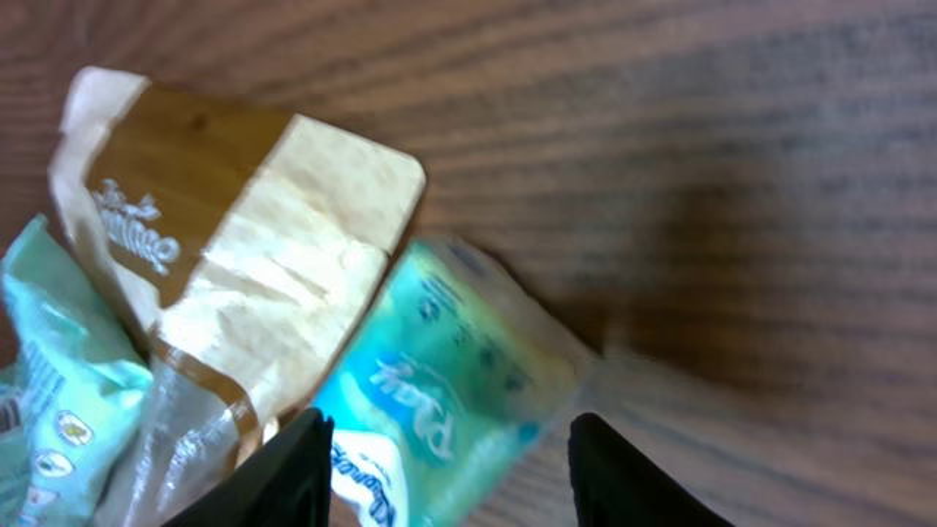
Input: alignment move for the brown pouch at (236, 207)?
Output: Left 6.3 centimetres, up 3.1 centimetres.
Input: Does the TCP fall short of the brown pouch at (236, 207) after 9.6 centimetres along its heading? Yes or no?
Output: No.
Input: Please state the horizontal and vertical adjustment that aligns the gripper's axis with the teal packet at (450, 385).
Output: Left 0.3 centimetres, up 0.1 centimetres.
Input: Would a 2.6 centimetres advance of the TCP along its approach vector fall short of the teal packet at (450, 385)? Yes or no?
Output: No.
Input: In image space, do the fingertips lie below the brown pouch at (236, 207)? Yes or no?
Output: Yes.
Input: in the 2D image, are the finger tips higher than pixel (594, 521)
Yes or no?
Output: Yes.
